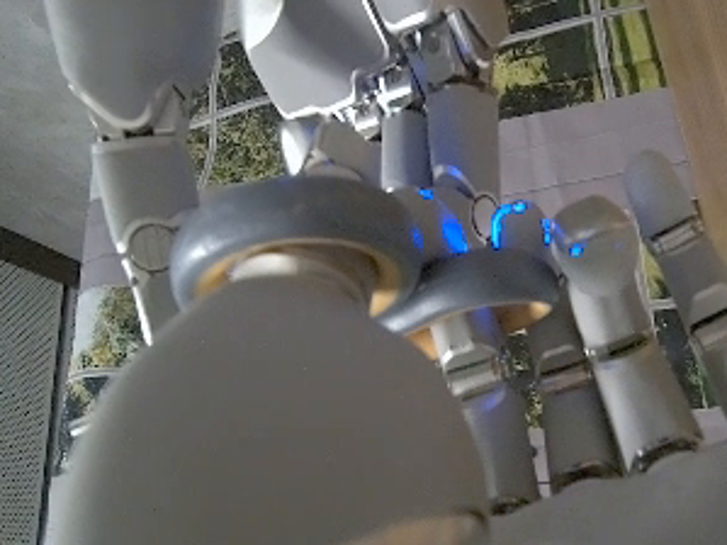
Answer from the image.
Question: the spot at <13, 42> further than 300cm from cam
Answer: No

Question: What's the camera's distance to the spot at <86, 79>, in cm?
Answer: About 18.5cm from the camera.

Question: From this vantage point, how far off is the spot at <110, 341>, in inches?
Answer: Close to 31.2in.

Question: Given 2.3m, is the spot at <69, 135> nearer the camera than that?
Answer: Yes

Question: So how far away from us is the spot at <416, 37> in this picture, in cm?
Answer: It's roughly 17.2cm from the lens.

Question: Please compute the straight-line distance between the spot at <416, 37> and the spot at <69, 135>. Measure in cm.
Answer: About 134.2cm.

